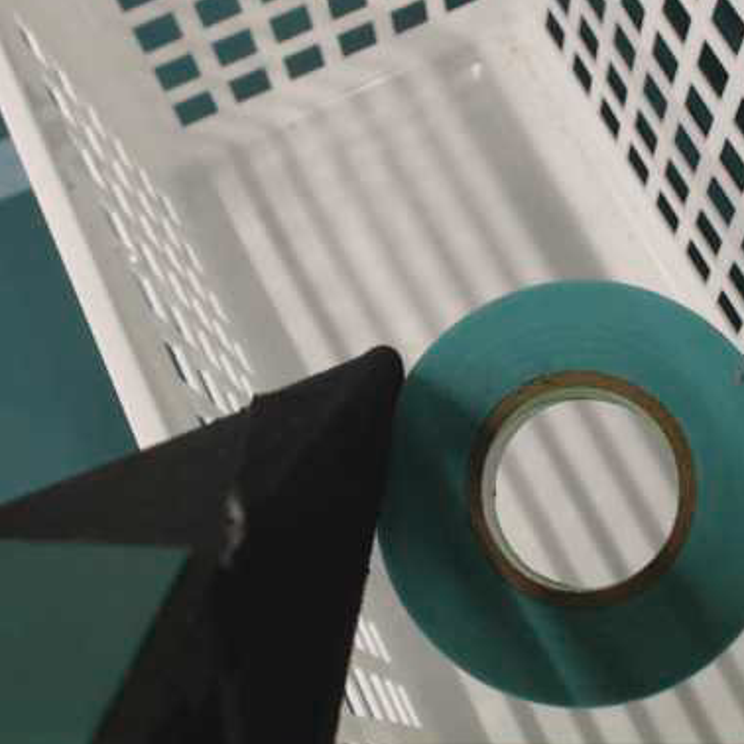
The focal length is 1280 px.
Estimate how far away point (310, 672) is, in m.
0.120
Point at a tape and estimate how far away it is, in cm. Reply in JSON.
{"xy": [550, 642], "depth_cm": 14.6}
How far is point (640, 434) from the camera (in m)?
0.324
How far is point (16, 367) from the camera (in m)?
0.333
